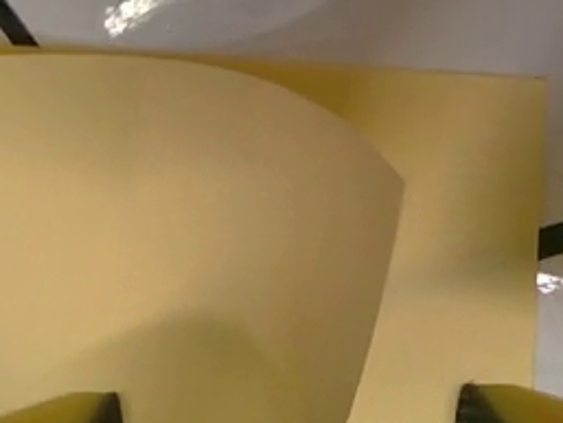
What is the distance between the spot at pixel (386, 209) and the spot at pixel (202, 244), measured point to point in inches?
1
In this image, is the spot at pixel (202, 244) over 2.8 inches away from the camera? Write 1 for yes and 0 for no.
1
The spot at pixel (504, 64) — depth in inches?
4
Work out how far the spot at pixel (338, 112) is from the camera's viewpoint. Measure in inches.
4
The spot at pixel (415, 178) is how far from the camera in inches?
4
